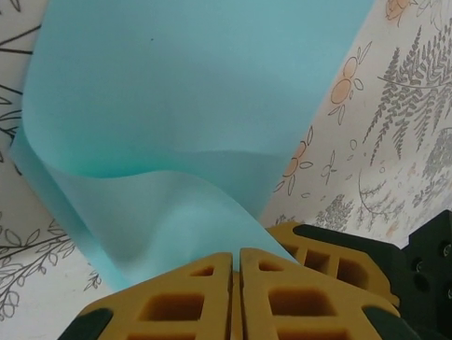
Input: Measured only along the gripper's pointing direction, how far away from the fingertips is the sheet located at column 215, row 37? I need it in mm.
Output: 25 millimetres
Input: alignment move for the sheet located at column 215, row 37? I need it in mm.
Output: 6 millimetres left, 53 millimetres up
